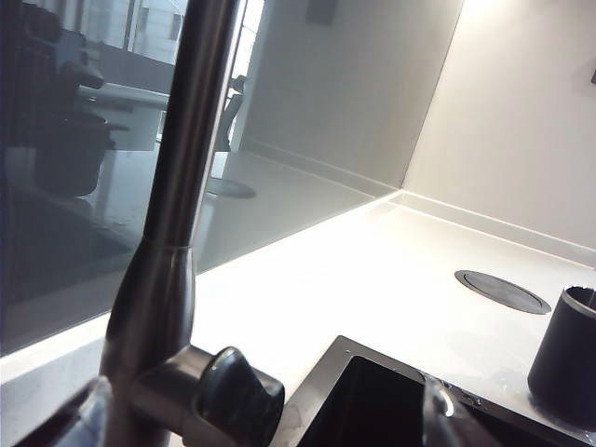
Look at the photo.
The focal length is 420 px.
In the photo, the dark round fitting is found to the right of the gripper.
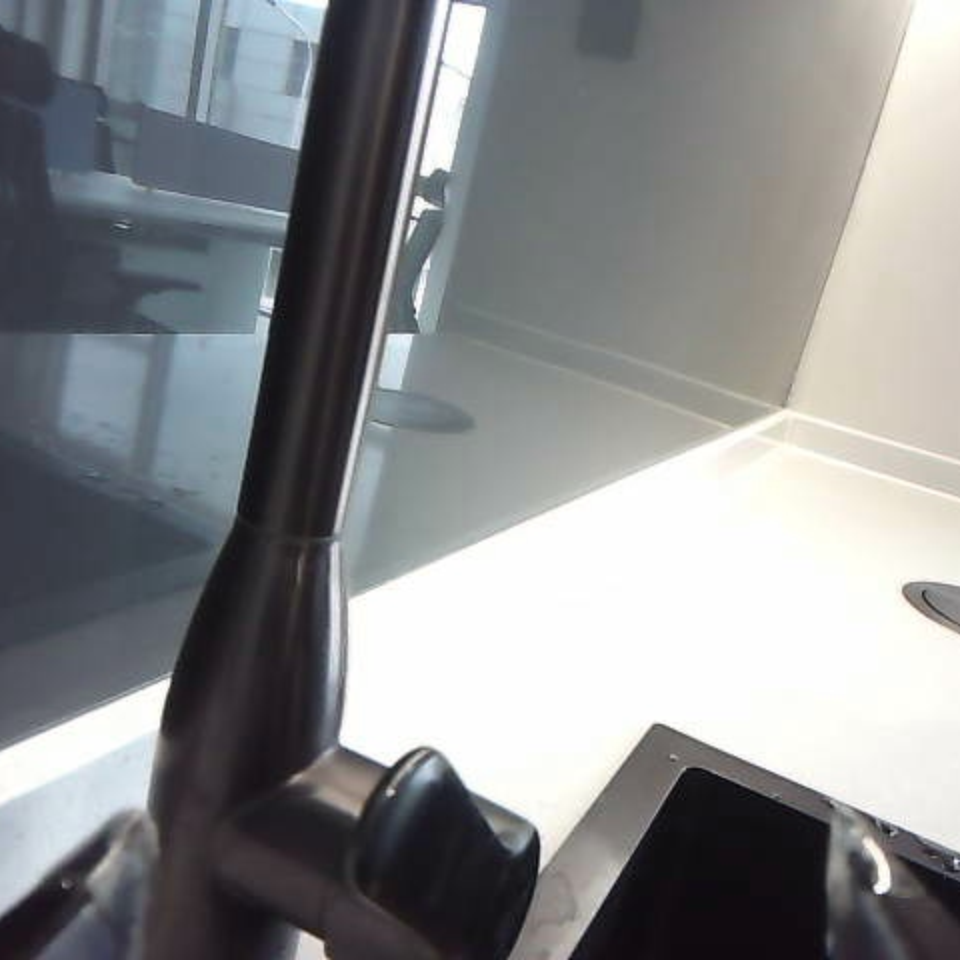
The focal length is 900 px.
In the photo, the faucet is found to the left of the gripper.
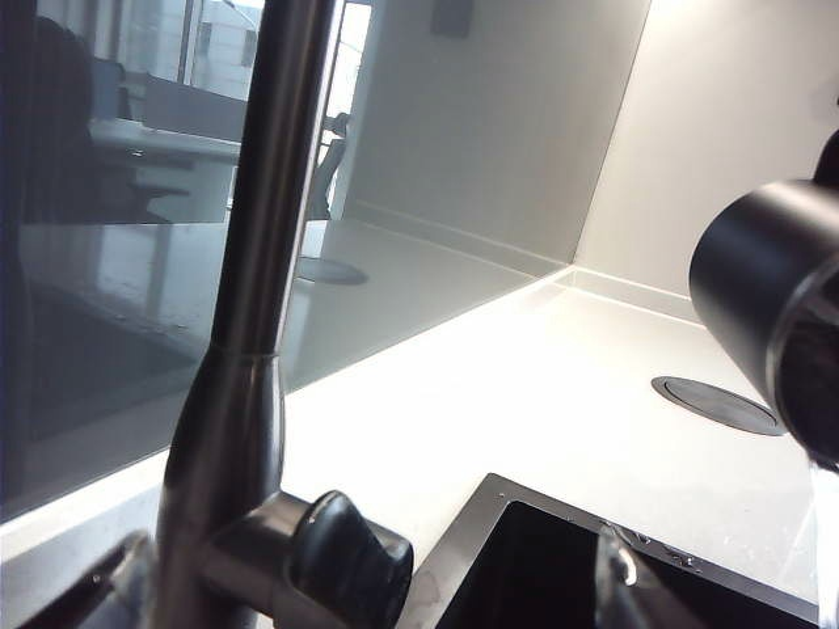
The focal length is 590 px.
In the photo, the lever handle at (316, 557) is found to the left of the gripper.
